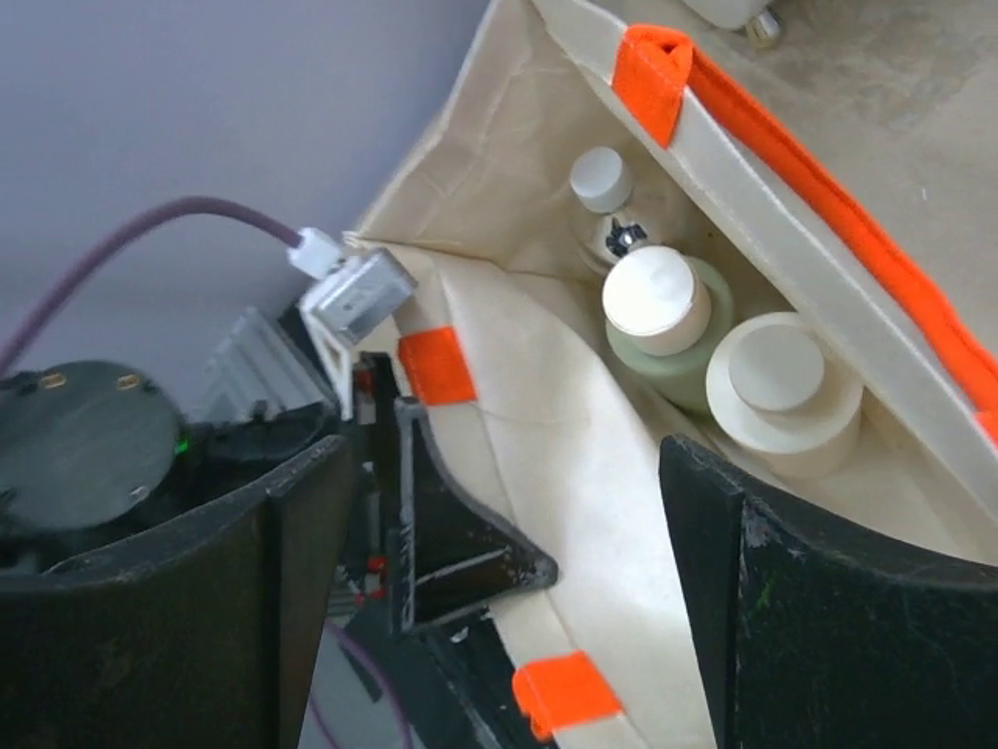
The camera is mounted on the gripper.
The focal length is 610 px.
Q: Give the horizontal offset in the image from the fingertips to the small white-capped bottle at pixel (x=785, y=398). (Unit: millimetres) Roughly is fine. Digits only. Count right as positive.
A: 118
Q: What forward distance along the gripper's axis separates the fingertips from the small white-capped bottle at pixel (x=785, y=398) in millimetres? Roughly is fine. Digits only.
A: 75
